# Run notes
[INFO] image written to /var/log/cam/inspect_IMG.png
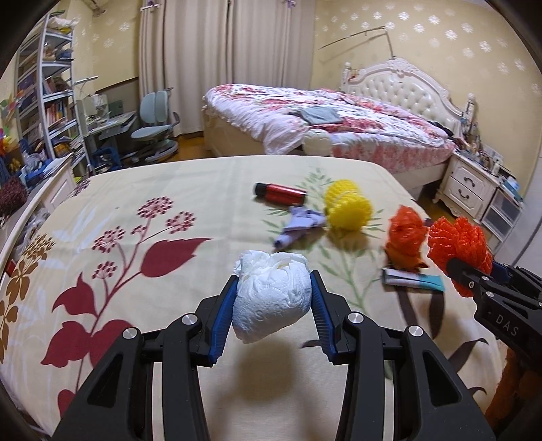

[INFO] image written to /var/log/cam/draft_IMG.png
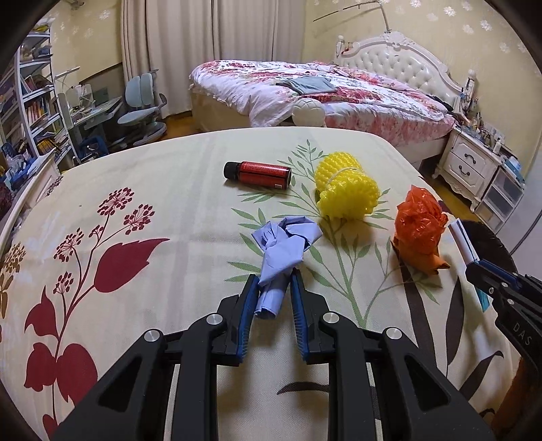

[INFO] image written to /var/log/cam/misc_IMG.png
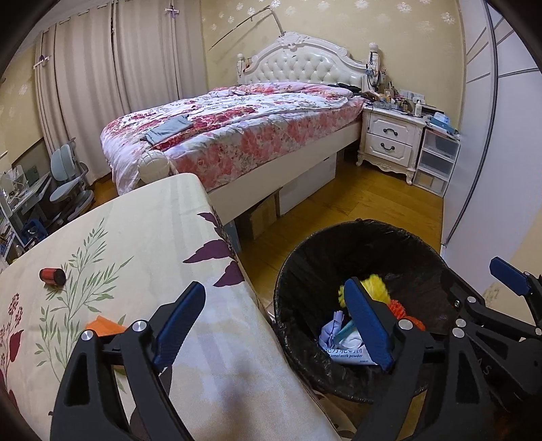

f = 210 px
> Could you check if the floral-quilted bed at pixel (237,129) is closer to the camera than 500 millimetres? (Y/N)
N
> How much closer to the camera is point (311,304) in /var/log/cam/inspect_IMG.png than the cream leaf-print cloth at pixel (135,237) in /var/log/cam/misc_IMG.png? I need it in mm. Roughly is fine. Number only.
121
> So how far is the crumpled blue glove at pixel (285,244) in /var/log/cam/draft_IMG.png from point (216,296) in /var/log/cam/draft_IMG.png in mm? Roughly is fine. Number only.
61
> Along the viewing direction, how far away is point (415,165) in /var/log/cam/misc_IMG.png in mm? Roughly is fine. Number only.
1353
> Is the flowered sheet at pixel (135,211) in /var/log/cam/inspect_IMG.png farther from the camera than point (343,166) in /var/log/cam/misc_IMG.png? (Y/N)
N
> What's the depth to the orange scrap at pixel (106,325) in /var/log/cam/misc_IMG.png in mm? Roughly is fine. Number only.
122
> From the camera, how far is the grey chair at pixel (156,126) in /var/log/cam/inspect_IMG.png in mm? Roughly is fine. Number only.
1938
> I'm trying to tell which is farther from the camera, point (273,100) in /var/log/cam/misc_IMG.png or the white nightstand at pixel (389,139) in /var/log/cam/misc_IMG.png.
white nightstand at pixel (389,139) in /var/log/cam/misc_IMG.png
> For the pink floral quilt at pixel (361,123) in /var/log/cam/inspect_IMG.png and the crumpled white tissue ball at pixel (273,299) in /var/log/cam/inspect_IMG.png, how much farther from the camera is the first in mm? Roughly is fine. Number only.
689
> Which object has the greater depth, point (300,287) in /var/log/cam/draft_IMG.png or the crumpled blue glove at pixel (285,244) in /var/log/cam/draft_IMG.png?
crumpled blue glove at pixel (285,244) in /var/log/cam/draft_IMG.png
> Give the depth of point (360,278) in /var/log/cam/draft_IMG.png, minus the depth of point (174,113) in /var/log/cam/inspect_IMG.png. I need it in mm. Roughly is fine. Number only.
-1727
